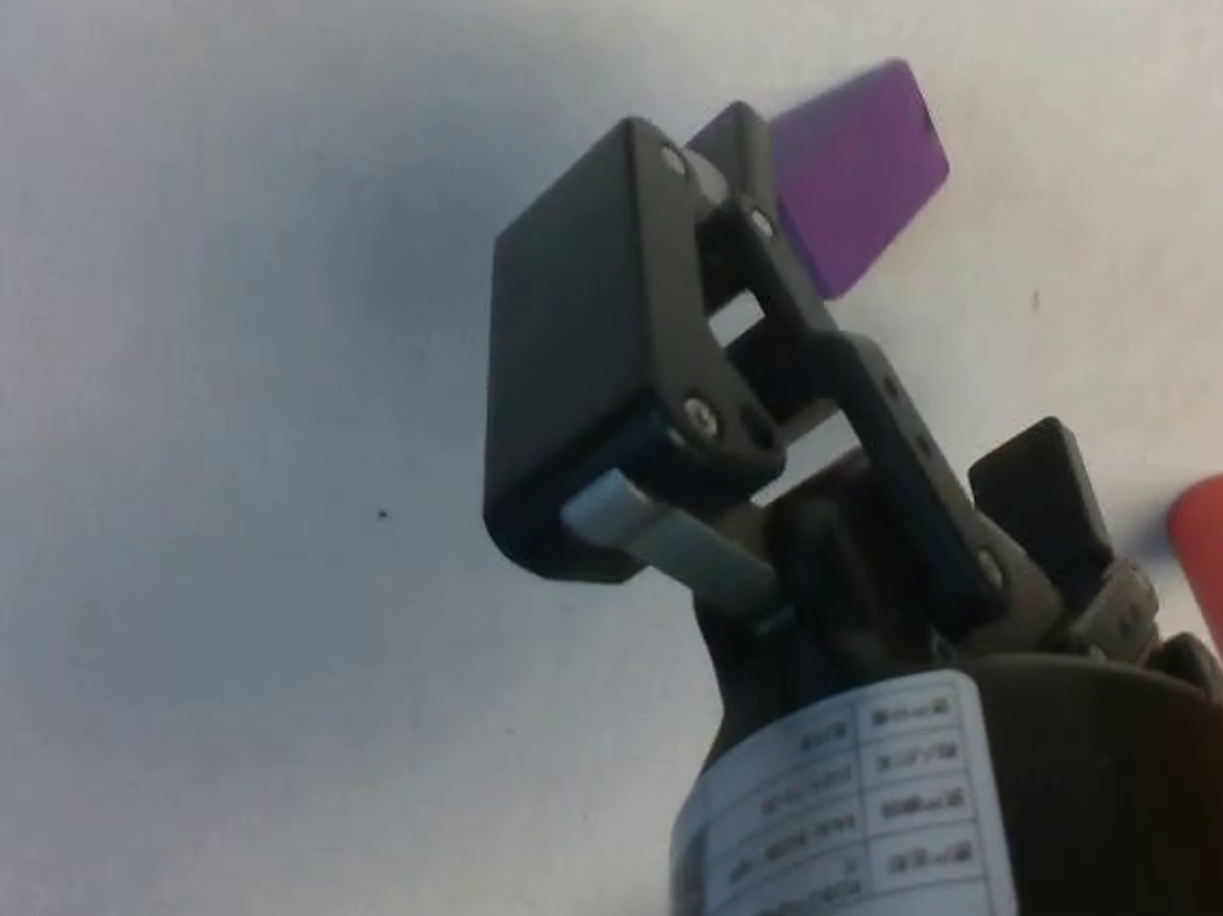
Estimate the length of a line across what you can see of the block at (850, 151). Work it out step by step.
Actual size ≈ 3.2 cm
Edge pixels: (822, 95), (894, 238)
Apparent size = √((894 - 822)² + (238 - 95)²) = 160 px
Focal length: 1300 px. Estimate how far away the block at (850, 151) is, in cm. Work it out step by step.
Depth = focal length × actual size / apparent size = 1300 × 3.2 / 160 = 26.0 cm
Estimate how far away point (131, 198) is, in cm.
27.3
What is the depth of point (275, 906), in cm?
43.9
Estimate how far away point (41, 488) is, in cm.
32.1
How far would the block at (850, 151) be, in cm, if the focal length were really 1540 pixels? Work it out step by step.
Depth = focal length × actual size / apparent size = 1540 × 3.2 / 160 = 30.8 cm
